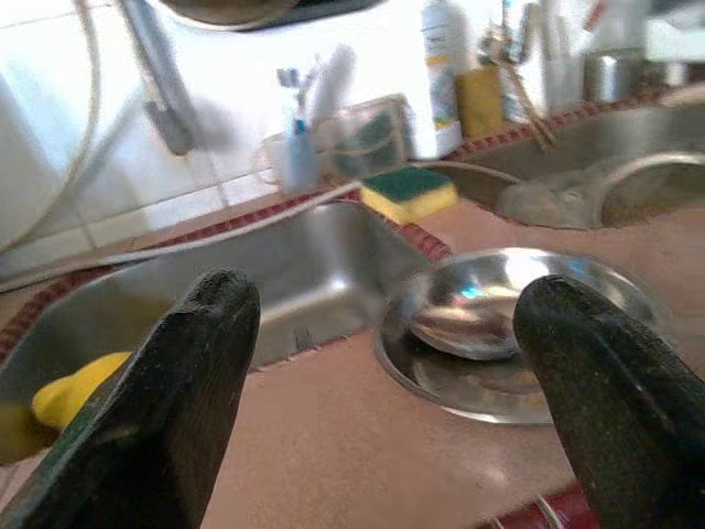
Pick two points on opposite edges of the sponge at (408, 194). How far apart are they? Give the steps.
Physical size ≈ 9.2 cm
Edges: (370, 206), (452, 182)
Apparent size = sqrt((452 - 370)^2 + (206 - 182)^2) = 85 px
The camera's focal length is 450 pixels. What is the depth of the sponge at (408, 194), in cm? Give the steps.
Distance from the camera = focal length * physical size / apparent size = 450 * 9.2 / 85 = 48.7 cm
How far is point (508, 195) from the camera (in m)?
0.577
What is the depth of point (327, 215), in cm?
57.9
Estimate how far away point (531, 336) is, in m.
0.096
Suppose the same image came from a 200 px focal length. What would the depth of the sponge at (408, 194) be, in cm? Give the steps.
Distance from the camera = focal length * physical size / apparent size = 200 * 9.2 / 85 = 21.6 cm
